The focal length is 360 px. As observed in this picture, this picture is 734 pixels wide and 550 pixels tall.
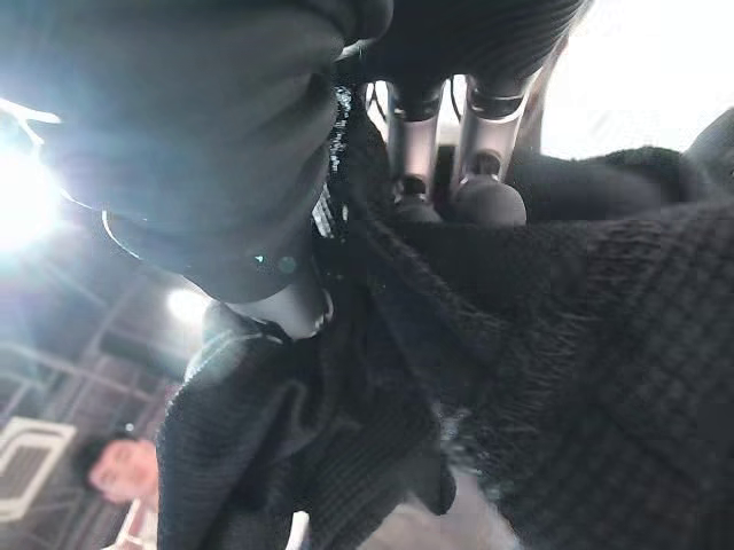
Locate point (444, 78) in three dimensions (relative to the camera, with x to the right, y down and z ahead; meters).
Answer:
(0.022, -0.048, 0.084)

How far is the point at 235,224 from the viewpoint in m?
0.055

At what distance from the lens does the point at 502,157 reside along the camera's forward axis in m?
0.114

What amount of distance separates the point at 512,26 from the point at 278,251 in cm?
6.0

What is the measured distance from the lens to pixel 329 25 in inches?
1.82

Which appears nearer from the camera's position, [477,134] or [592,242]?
[592,242]

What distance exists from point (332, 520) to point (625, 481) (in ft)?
0.206

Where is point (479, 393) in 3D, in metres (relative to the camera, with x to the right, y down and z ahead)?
(0.022, 0.017, 0.061)

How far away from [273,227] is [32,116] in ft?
0.103

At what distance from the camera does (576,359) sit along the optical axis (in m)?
0.056

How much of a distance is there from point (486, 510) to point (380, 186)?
6.9 cm

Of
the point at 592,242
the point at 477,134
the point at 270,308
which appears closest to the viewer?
the point at 592,242

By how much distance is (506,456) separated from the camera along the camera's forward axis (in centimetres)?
5.8

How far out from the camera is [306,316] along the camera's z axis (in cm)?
8.3

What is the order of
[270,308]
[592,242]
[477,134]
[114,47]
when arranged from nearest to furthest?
[114,47], [592,242], [270,308], [477,134]

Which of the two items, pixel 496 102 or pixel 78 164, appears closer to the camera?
pixel 78 164

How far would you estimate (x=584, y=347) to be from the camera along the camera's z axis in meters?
0.055

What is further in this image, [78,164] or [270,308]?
[270,308]

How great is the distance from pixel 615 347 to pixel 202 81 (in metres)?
0.065

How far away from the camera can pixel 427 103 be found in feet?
0.314

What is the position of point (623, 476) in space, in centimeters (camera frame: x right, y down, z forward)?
(3.7, 2.5, 4.9)

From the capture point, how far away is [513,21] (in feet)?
0.226

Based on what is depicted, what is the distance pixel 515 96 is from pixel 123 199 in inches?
3.67
